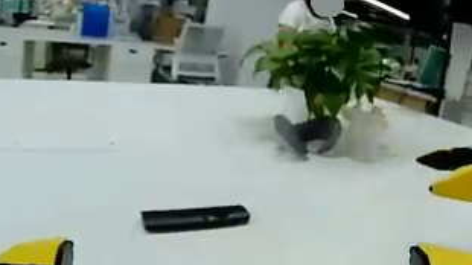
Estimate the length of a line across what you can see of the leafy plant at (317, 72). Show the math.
Actual size ≈ 31.3 cm
Opposite edges: (268, 76), (384, 67)
Size in the image = √((384 − 268)² + (76 − 67)²) = 116 px
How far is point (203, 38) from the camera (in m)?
2.954
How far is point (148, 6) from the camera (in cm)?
318.2
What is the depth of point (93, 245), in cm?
31.1
